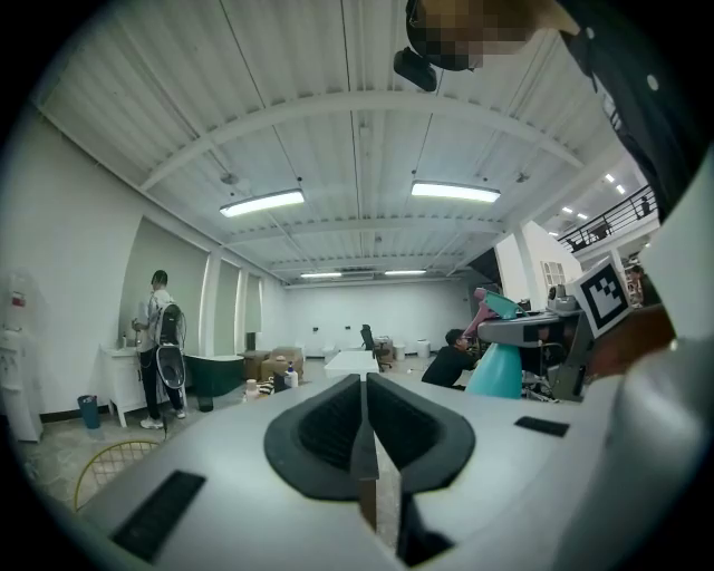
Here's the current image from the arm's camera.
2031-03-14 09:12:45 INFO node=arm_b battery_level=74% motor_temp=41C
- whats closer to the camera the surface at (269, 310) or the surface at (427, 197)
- The surface at (427, 197)
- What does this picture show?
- It is a fisheye view over a gripper's pale surface and dark jaws, looking into a large white room with a few people in it.
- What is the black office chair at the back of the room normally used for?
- Sitting at a desk
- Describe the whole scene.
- A wide, bright room with a white ribbed ceiling and strip lights is seen through a fisheye lens, with gripper jaws close to the camera. On the left, a person wearing a large pack stands by a white cabinet, while on the right someone in dark clothes is low down beside a teal object and some equipment. Another person, whose face is blurred out, leans in at the top right, and there are cardboard boxes, a white table and an office chair further back.
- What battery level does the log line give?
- The log line gives a battery level of 74%.
